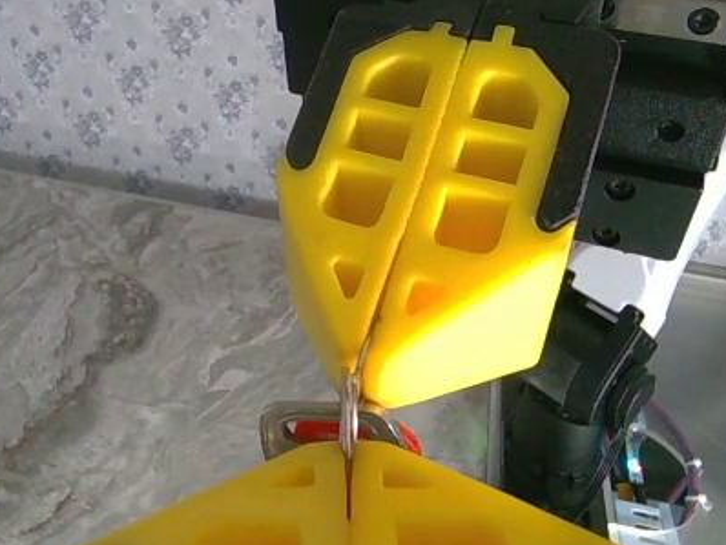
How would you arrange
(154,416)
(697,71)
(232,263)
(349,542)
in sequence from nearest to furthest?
(349,542), (697,71), (154,416), (232,263)

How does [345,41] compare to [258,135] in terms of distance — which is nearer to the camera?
[345,41]

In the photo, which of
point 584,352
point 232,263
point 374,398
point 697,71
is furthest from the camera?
point 232,263

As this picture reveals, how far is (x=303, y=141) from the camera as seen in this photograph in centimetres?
12.2

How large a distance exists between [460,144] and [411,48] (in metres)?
0.023

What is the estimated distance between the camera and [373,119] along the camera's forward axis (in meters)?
0.123

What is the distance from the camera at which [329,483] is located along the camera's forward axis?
80 mm

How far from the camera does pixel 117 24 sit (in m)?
0.749

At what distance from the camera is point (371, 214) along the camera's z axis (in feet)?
0.403

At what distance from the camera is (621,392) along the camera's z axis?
0.440 meters

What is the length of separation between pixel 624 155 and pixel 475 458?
0.409 metres

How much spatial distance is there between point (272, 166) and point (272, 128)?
4.8 cm

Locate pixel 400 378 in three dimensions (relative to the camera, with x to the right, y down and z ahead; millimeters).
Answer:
(6, 16, 110)

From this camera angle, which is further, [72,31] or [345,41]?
[72,31]

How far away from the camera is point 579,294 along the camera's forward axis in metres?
0.452

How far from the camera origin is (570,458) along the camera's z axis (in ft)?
1.595

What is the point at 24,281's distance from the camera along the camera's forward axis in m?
0.636

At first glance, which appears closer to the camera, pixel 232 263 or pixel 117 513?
pixel 117 513

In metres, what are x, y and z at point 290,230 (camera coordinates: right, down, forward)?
(-0.012, -0.007, 0.118)

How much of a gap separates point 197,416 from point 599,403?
282 millimetres

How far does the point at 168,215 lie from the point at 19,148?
264 millimetres

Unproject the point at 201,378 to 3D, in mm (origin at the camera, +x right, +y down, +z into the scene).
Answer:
(-128, 83, 567)

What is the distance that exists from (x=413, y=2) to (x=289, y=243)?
0.182 ft
